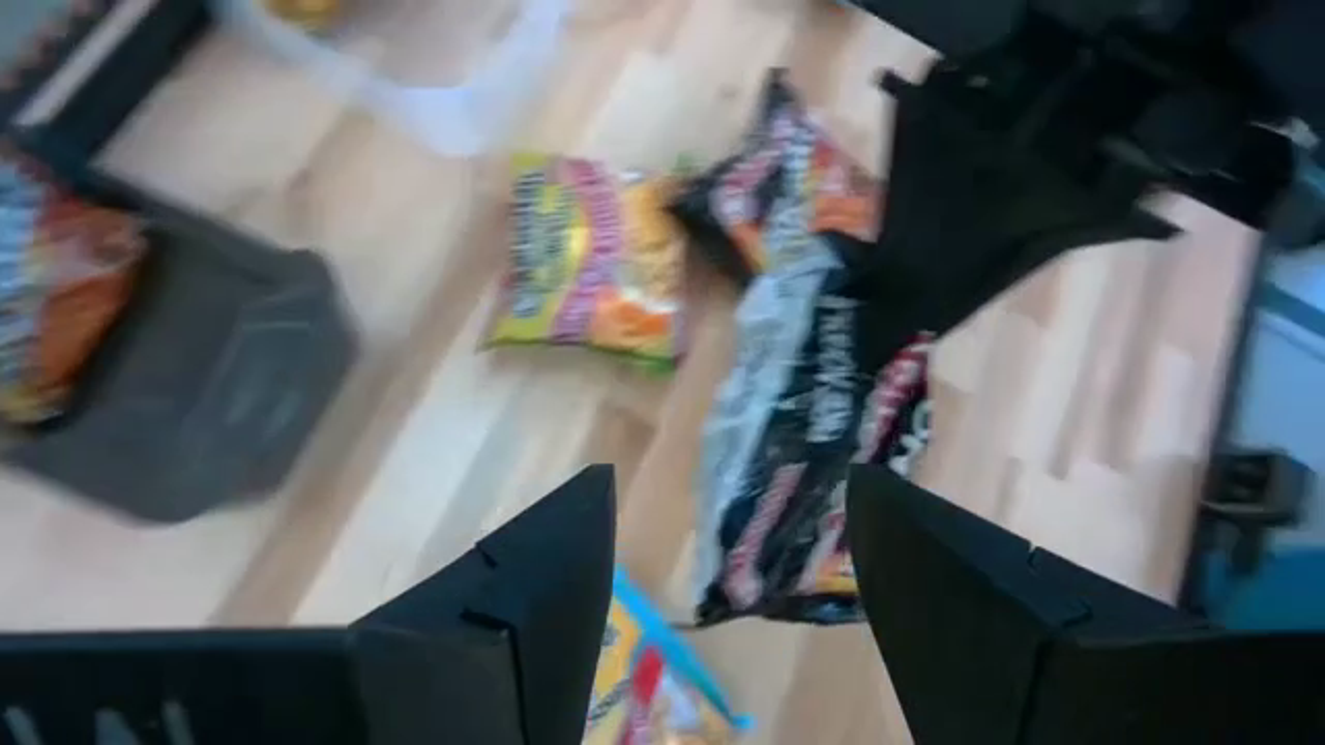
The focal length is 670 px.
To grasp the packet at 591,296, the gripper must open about 9.8cm.
